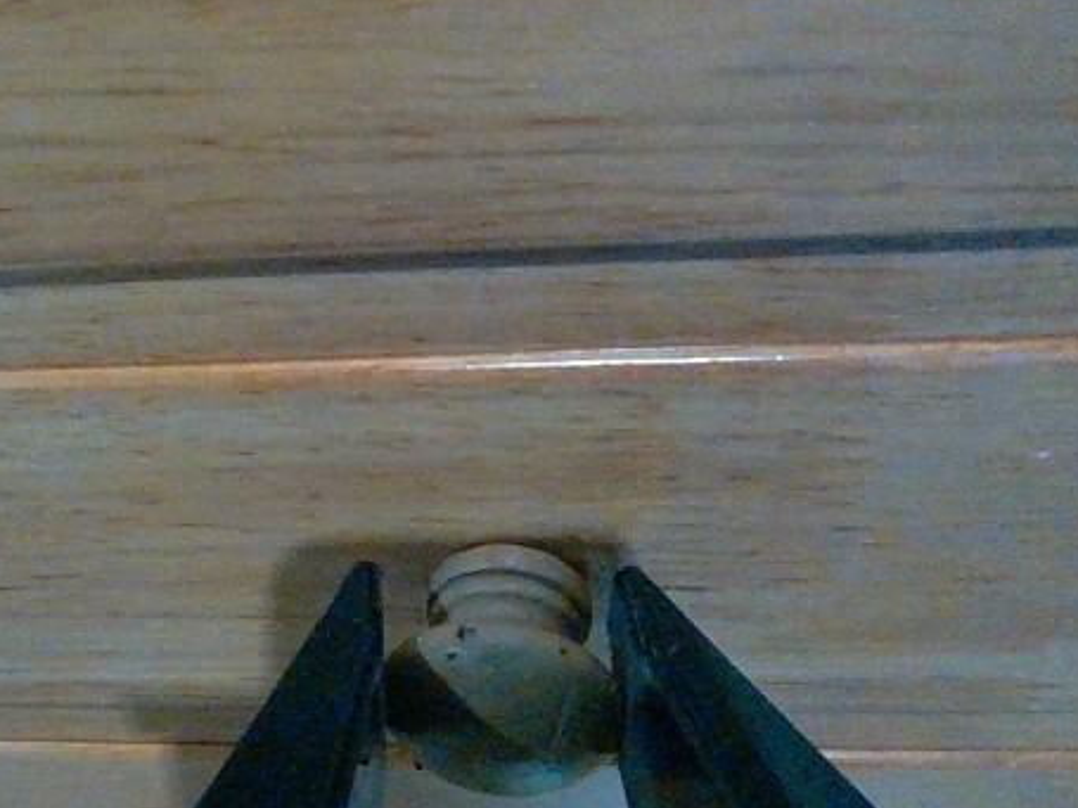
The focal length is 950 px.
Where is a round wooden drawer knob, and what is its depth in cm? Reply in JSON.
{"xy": [505, 678], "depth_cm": 8.9}
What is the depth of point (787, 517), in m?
0.10
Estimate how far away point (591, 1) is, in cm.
6.5
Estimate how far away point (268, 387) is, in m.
0.09
